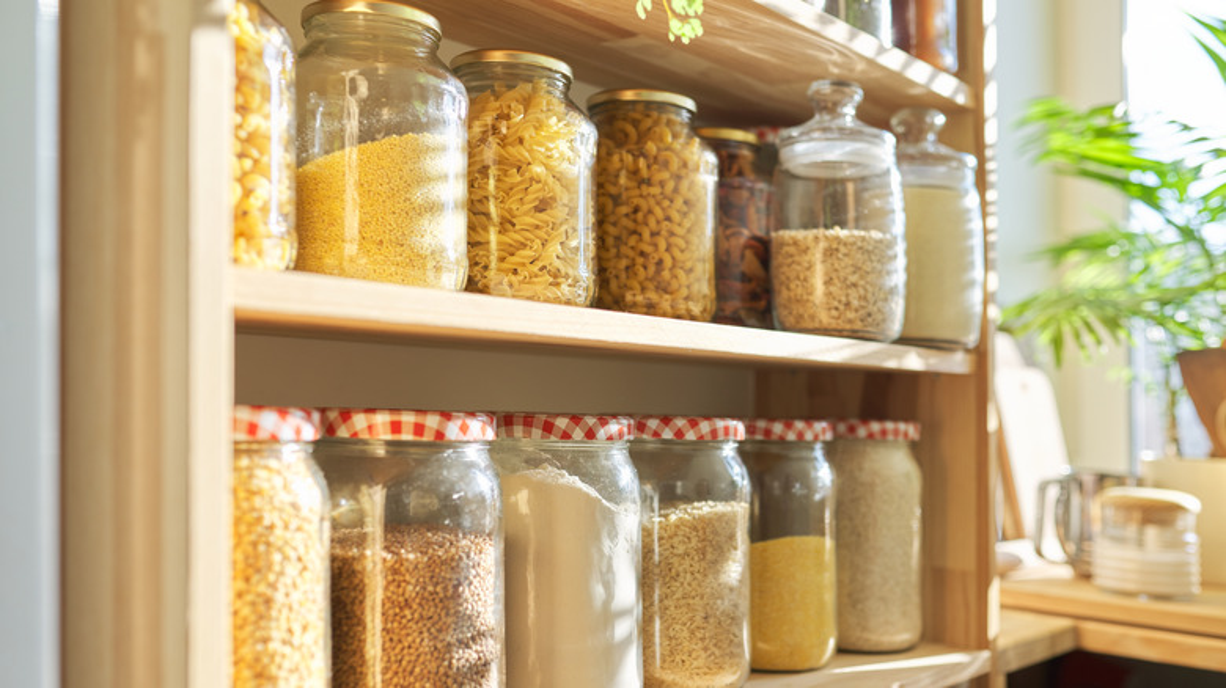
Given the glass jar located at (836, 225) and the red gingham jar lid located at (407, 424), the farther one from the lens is the glass jar.
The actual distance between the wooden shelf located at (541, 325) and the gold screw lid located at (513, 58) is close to 19.8 cm.
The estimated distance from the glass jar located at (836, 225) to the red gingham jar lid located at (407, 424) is 45.4 cm.
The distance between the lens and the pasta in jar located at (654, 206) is 122.6 cm.
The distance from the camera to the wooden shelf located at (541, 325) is 107.3 cm.
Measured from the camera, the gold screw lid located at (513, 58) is 114.1 cm away.
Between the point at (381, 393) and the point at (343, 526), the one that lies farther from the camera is the point at (381, 393).
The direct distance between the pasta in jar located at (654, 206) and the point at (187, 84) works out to 42.1 cm.
